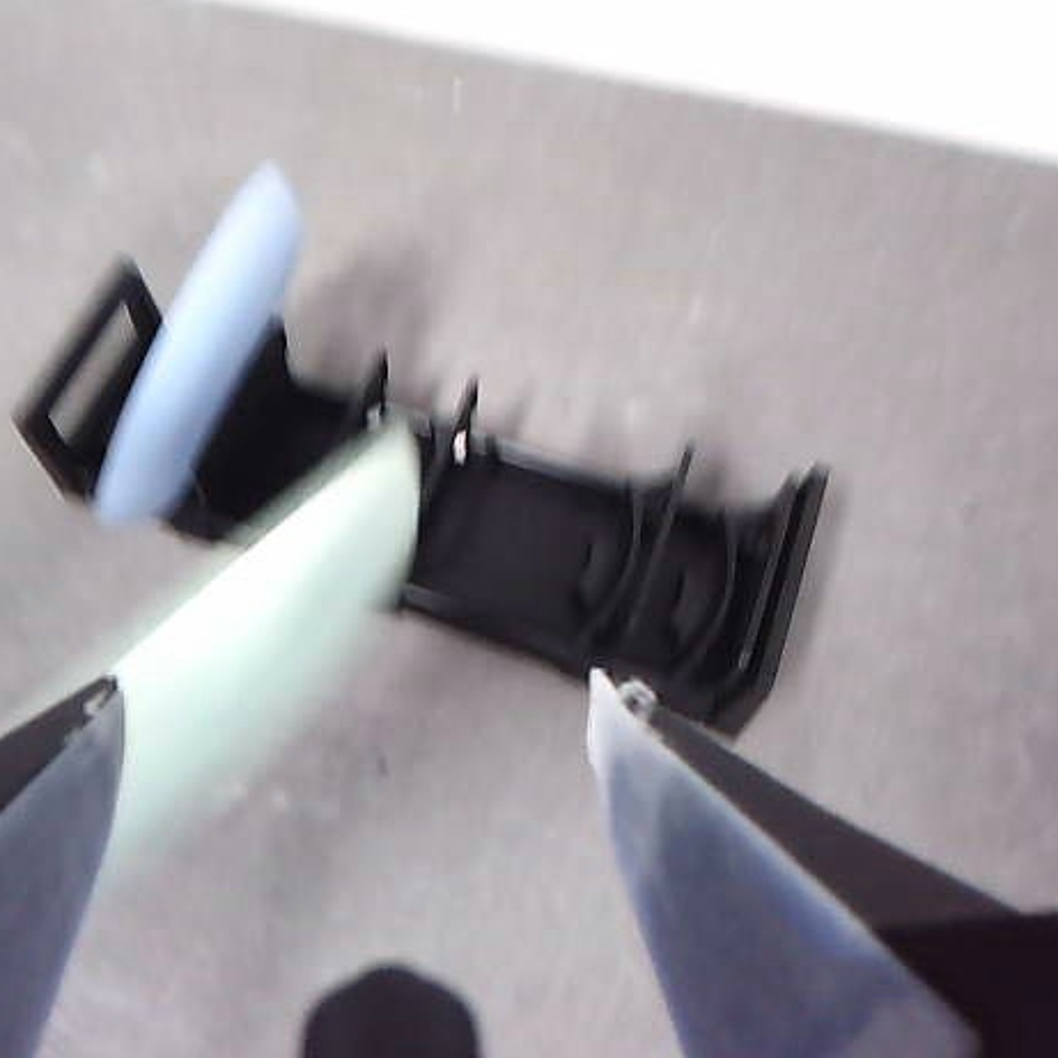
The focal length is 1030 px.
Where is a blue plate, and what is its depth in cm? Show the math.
Position in the image: (200, 347)
Edges: (112, 522), (291, 188)
Size in pixels = sqrt((291 - 112)^2 + (522 - 188)^2) = 379 px
Actual size: about 17.8 cm
Distance from the camera = focal length * actual size / size in pixels = 1030 * 17.8 / 379 = 48.4 cm
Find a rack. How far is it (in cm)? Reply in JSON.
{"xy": [611, 563], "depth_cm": 55.4}
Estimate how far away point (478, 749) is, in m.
0.529
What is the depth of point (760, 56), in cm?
70.2
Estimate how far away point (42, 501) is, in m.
0.618
